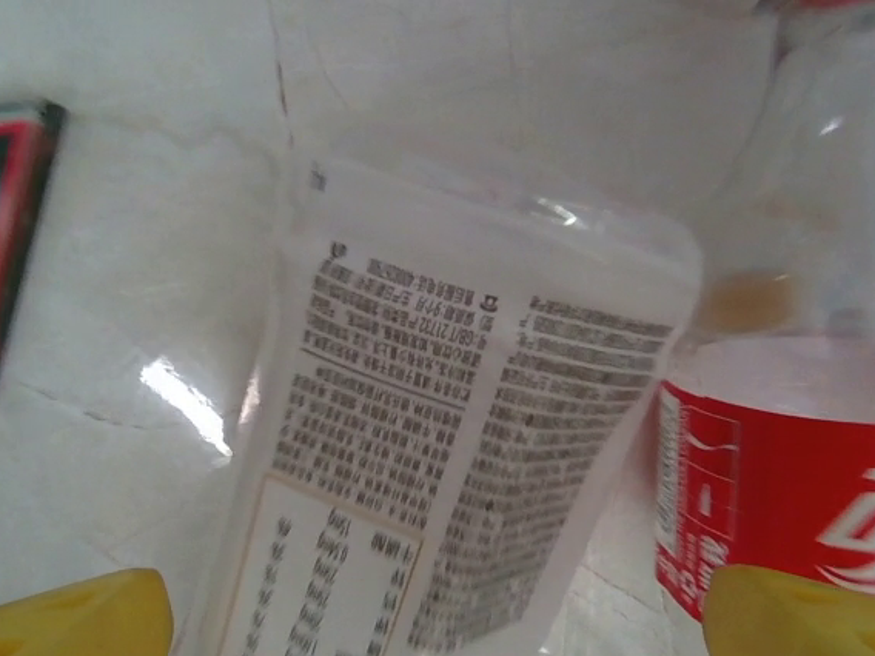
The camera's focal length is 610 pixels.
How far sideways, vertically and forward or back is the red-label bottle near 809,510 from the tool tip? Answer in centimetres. Right: 5.9 centimetres, up: 1.1 centimetres, forward: 0.8 centimetres.
